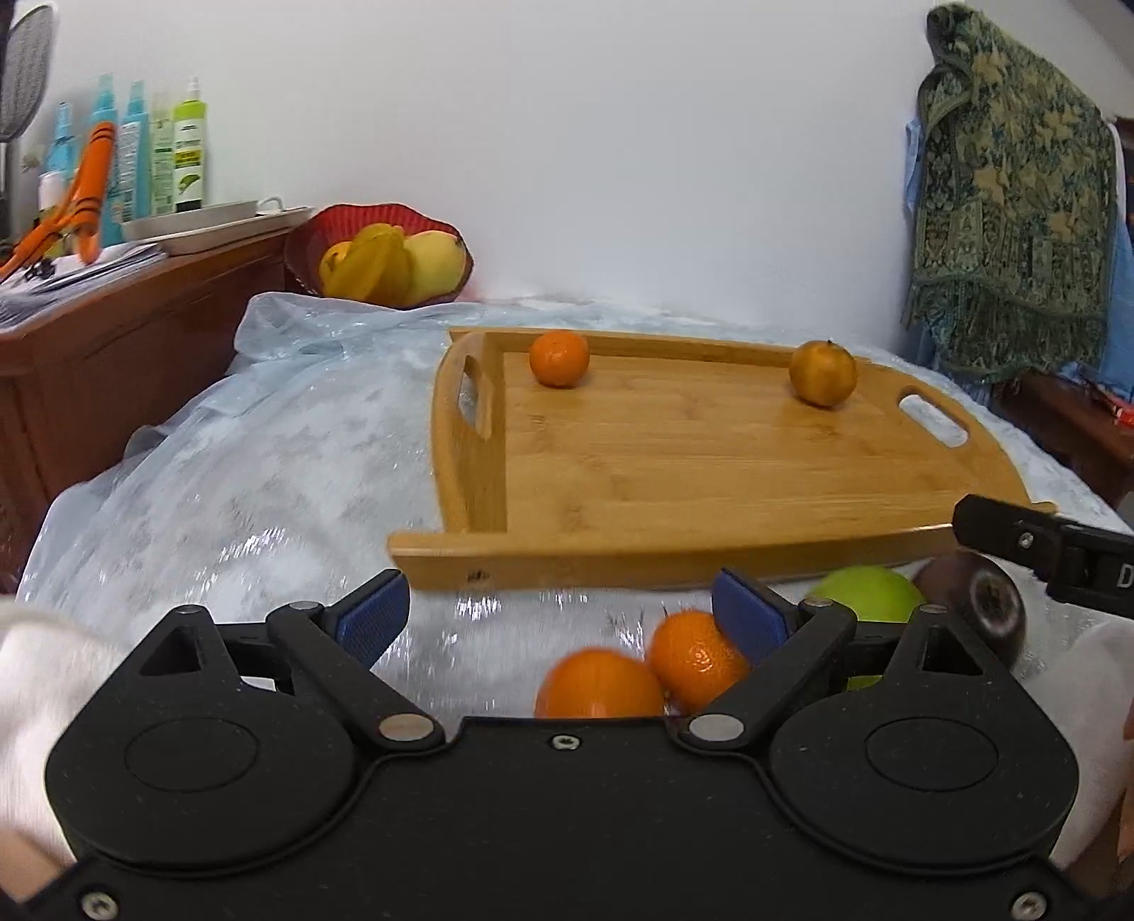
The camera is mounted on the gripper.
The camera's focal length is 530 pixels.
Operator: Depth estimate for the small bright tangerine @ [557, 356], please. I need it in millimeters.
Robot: 337 millimeters
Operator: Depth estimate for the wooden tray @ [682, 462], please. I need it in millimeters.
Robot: 280 millimeters
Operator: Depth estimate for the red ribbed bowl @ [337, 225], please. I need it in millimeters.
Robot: 560 millimeters
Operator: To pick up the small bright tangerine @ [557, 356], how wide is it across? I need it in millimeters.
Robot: 38 millimeters
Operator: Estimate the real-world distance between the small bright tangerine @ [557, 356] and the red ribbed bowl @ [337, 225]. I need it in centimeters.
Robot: 40.9 centimeters
